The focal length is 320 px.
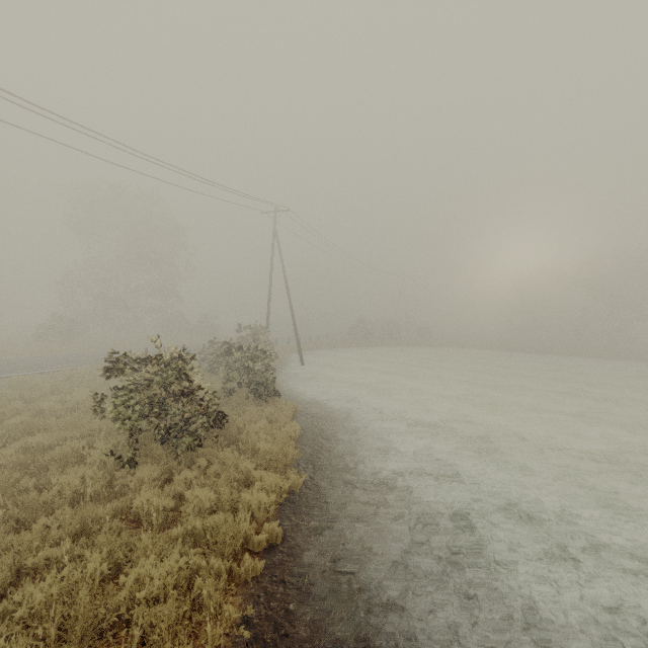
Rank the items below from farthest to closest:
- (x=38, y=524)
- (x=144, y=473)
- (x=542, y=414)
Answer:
1. (x=542, y=414)
2. (x=144, y=473)
3. (x=38, y=524)

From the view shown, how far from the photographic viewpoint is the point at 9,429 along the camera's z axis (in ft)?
29.7

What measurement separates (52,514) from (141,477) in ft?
5.06

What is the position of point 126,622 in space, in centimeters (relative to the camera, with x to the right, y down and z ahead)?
(-241, 363, 394)

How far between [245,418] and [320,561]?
6210 millimetres

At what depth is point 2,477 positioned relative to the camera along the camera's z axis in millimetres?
5980

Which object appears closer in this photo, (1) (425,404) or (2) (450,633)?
(2) (450,633)

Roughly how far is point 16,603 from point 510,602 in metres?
6.33

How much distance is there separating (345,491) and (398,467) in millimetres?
1993

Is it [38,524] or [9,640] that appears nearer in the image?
[9,640]

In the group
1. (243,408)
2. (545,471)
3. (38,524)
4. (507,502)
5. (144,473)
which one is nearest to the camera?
(38,524)

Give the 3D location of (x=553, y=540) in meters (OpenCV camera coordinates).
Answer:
(4.23, 3.99, 5.98)

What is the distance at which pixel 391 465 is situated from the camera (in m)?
8.62

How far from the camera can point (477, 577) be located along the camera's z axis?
4984mm

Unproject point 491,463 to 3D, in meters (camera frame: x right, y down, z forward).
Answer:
(4.73, 3.93, 9.14)

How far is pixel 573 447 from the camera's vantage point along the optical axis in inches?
426

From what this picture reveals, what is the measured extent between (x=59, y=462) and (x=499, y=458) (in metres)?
11.2

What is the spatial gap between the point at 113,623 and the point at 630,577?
7.53 metres

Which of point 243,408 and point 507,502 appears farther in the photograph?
point 243,408
